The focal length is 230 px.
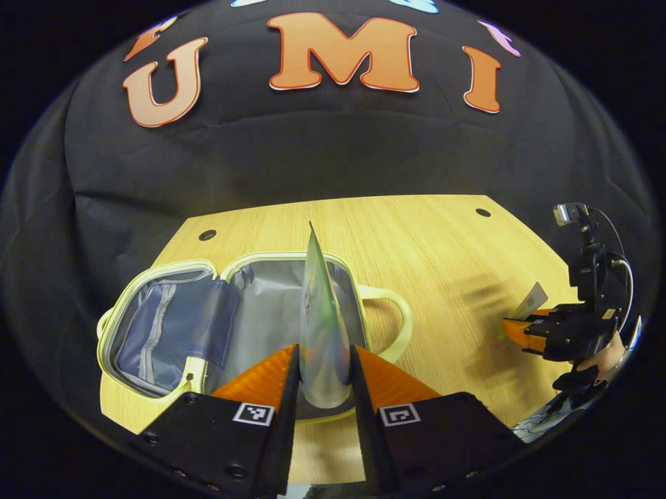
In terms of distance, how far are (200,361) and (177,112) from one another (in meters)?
0.684

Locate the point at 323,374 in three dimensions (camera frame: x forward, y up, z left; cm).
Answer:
(10.6, -7.9, 0.5)

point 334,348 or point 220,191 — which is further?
point 220,191

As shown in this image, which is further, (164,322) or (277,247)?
(277,247)

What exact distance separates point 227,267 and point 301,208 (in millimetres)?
377

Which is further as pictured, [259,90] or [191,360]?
[259,90]

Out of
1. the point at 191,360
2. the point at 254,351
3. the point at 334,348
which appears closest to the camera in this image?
the point at 334,348

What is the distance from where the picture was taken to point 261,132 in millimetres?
503

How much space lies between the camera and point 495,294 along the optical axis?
1.202ft

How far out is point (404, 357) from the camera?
0.948ft

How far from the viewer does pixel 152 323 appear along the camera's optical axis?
29.3 centimetres

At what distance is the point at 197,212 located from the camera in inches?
26.27

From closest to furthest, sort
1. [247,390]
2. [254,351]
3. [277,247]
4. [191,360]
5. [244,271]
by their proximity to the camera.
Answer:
[247,390] → [191,360] → [254,351] → [244,271] → [277,247]

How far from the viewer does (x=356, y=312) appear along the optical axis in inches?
11.75

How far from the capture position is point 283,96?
43.1 cm

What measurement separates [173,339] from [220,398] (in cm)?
31.6

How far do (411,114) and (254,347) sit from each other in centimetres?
72.9

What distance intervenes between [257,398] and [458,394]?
91mm

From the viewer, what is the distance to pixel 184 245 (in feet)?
1.880

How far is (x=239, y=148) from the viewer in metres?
0.529

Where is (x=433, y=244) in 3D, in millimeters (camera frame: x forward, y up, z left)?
(510, 13, -250)

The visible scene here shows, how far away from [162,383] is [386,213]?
2.284 ft

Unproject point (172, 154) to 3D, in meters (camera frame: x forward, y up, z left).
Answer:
(0.486, 0.336, 0.485)
